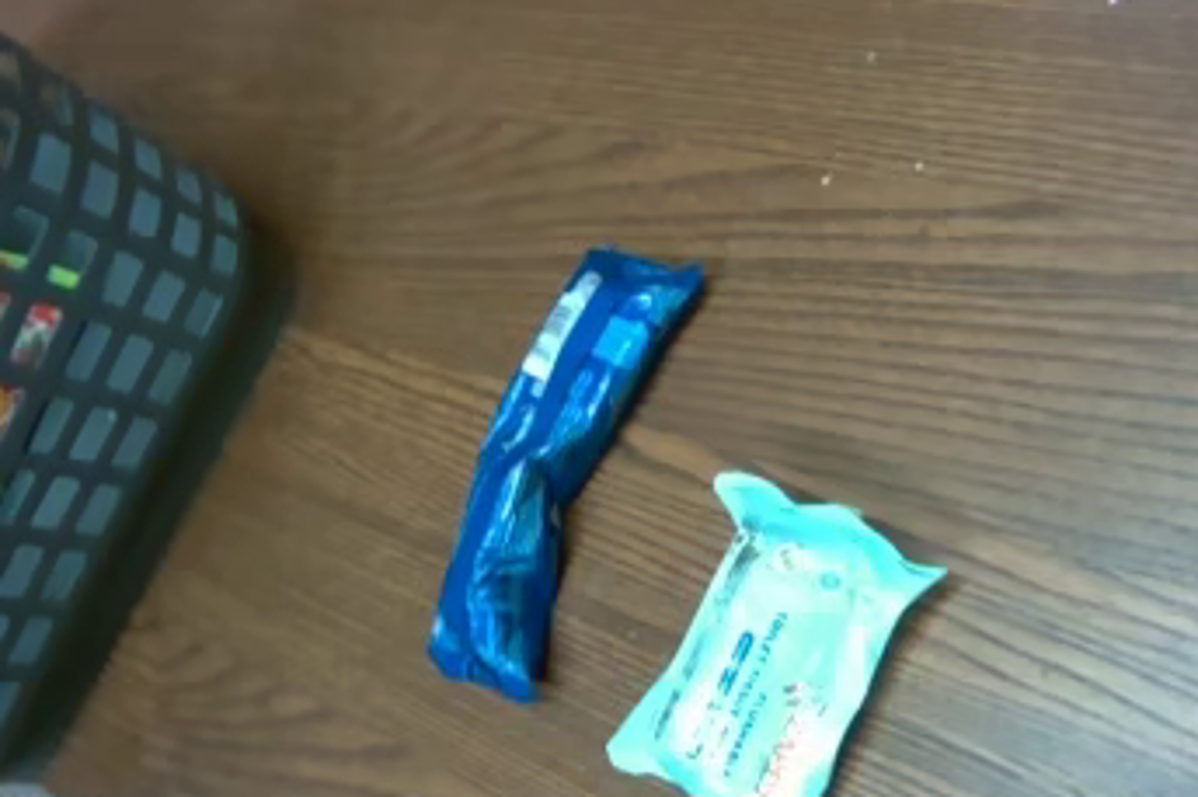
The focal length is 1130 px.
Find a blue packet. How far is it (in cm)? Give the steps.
Location: (628, 297)
Opposite edges: (467, 675), (633, 259)
Size in pixels = sqrt((633 - 467)**2 + (675 - 259)**2) = 448 px
True size ~ 18.2 cm
Distance = focal length * true size / size in pixels = 1130 * 18.2 / 448 = 45.9 cm
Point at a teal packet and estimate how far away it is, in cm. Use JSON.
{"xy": [736, 725], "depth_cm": 39.8}
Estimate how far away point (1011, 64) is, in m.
0.421
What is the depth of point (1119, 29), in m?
0.405
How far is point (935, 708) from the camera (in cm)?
39.0
